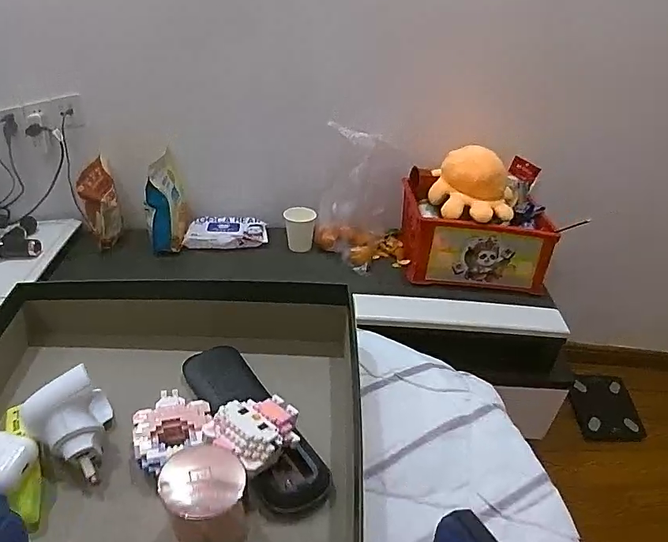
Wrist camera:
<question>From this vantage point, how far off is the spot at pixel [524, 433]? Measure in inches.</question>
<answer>43.6 in</answer>
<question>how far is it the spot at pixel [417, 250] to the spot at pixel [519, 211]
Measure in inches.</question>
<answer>10.2 in</answer>
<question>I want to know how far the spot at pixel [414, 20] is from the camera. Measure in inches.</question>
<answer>38.5 in</answer>
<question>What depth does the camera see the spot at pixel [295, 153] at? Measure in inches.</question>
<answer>44.8 in</answer>
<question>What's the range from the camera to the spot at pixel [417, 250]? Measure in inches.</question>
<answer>40.8 in</answer>
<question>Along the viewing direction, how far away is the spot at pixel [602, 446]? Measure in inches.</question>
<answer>47.2 in</answer>
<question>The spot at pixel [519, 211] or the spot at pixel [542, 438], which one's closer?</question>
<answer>the spot at pixel [519, 211]</answer>
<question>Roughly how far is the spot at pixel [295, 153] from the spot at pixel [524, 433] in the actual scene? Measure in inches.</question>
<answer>34.3 in</answer>
